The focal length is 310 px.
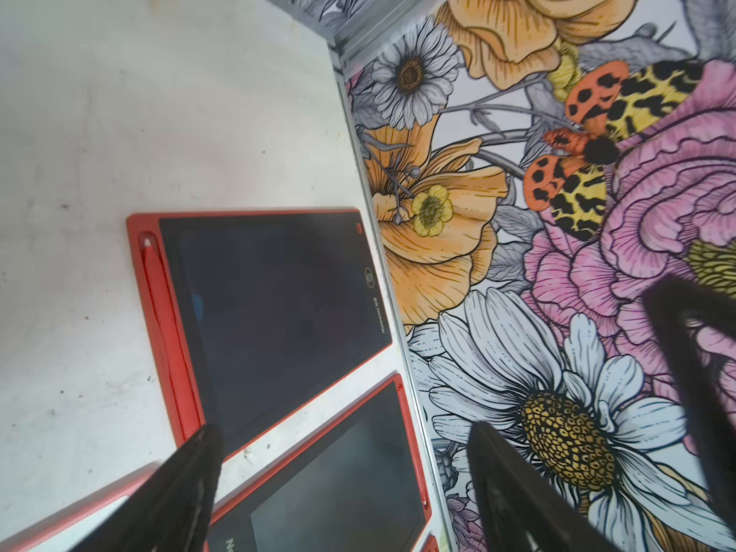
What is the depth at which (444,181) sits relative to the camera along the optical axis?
1.325 feet

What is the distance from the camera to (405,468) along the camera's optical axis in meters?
0.322

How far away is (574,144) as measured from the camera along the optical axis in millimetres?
326

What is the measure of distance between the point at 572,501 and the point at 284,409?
36.0 centimetres

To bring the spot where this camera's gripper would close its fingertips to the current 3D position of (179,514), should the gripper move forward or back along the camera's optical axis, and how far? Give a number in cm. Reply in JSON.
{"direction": "back", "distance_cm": 2.4}

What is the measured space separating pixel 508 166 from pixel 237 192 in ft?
0.976

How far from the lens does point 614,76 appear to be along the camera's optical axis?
301mm

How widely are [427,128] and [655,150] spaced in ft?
0.746

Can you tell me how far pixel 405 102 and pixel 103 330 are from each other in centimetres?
40.7

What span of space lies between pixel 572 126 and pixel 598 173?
5.2cm

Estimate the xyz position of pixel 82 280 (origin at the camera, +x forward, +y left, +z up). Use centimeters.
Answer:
(14.7, 14.4, -0.2)

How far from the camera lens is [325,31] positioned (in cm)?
39.4

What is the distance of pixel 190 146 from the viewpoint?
0.671 ft

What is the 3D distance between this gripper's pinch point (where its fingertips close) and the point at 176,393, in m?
0.129

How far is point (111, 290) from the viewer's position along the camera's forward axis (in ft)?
0.511

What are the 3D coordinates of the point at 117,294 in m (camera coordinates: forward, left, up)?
(0.157, 0.134, -0.009)

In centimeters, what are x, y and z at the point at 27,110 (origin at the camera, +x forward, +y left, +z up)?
(14.1, 16.9, 7.7)

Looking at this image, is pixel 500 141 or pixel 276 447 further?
pixel 500 141

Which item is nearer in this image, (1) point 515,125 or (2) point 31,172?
(2) point 31,172

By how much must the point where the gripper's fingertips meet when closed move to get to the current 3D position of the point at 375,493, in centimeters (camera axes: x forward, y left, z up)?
(18.5, -1.1, -13.3)

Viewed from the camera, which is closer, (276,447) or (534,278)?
(276,447)

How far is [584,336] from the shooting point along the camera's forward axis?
346mm

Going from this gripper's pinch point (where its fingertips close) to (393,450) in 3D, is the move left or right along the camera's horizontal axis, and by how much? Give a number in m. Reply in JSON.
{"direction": "right", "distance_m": 0.029}

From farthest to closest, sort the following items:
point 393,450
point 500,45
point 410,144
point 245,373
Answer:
point 410,144 > point 500,45 > point 393,450 > point 245,373

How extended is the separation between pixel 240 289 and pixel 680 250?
0.381 m

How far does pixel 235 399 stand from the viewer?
197 mm

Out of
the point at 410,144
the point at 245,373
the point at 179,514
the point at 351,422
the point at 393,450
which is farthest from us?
the point at 410,144
